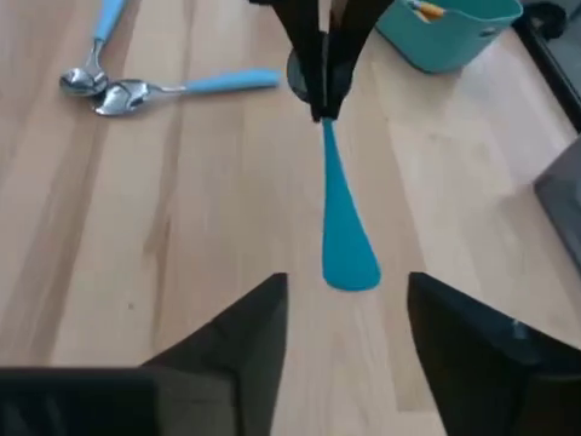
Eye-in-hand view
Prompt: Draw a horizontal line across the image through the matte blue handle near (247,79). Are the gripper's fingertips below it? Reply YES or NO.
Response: YES.

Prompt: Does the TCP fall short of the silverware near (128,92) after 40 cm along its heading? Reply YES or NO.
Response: NO

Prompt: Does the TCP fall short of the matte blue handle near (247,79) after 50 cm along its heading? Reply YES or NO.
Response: NO

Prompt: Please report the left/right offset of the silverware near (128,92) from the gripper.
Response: Close to 14 cm to the left.

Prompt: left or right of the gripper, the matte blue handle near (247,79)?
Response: It's left for the matte blue handle near (247,79).

